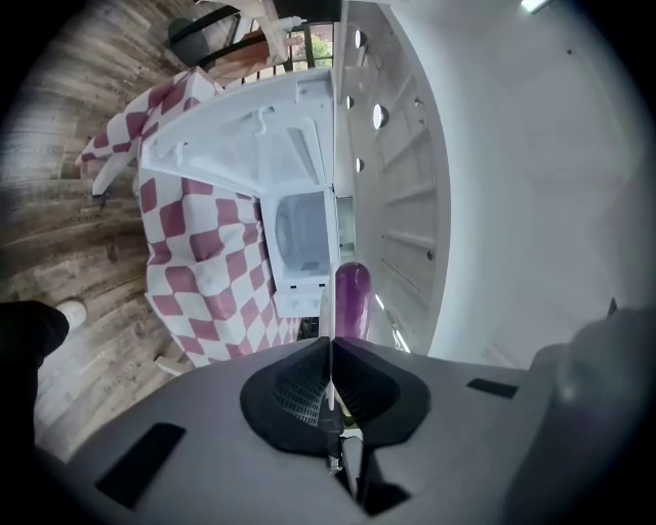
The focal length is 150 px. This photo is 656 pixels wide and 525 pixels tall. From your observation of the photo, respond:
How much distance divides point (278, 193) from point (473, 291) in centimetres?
226.3

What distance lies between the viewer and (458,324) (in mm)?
1609

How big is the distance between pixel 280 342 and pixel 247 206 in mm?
515

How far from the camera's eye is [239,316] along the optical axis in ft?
1.114

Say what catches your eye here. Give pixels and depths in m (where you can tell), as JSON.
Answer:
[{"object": "eggplant", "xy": [351, 295], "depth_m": 0.143}, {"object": "plate", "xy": [329, 307]}, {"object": "open microwave", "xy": [301, 231], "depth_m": 0.725}, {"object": "red-and-white tablecloth", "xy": [191, 231], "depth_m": 0.233}]

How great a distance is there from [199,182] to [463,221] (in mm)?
1966

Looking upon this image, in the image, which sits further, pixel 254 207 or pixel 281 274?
pixel 281 274

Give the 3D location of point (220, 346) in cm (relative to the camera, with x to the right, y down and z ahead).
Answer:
(-27.1, 21.3, 31.6)

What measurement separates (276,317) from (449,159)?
1.924m

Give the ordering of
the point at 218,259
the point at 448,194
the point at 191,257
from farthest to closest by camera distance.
the point at 448,194, the point at 218,259, the point at 191,257

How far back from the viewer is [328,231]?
1.603 feet

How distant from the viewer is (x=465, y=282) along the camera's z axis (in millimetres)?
1454

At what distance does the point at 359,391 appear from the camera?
0.239 ft

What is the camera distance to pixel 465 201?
1.228m

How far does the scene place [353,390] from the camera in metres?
0.077

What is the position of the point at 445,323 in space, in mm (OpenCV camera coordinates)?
(1444, 772, 1591)

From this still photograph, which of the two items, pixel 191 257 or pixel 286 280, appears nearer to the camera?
pixel 191 257

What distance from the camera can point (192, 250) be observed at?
0.243 meters
